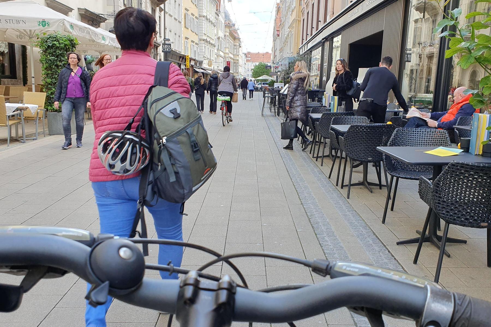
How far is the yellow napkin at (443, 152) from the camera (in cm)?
417.6
